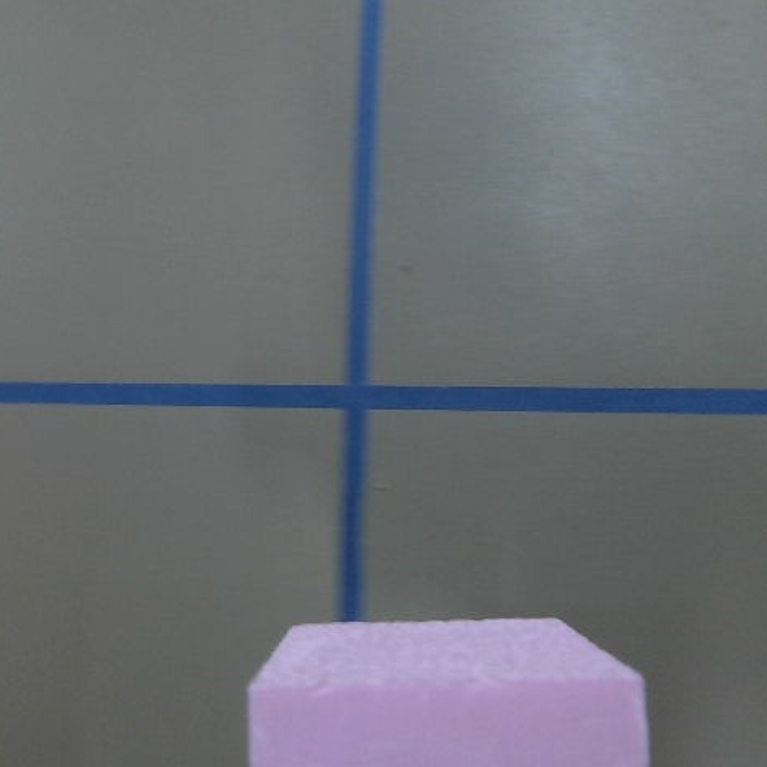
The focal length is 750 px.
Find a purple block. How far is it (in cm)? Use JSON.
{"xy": [459, 692], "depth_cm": 11.9}
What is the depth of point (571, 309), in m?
0.31
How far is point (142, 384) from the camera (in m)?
0.34
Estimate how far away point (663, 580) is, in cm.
28.4
